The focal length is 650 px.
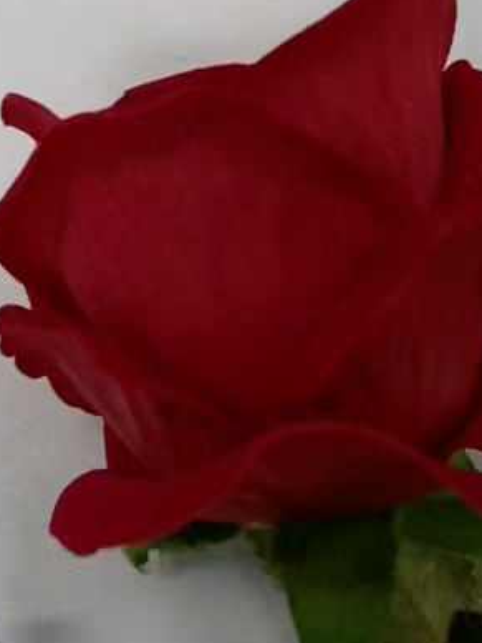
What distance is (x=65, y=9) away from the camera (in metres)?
0.13

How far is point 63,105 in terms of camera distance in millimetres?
127

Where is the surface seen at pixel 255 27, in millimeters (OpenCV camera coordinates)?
(3, -60, 132)

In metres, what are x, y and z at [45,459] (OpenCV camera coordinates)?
(-0.037, 0.026, 0.121)

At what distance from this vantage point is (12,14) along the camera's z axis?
0.13 metres

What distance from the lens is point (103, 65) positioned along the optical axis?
128 mm

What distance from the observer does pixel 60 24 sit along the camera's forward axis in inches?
5.05

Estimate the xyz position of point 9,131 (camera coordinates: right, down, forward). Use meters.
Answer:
(-0.046, -0.037, 0.126)

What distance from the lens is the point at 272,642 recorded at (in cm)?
12.2

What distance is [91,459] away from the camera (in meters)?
0.12

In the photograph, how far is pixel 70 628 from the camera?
119mm

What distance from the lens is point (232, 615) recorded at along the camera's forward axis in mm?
122
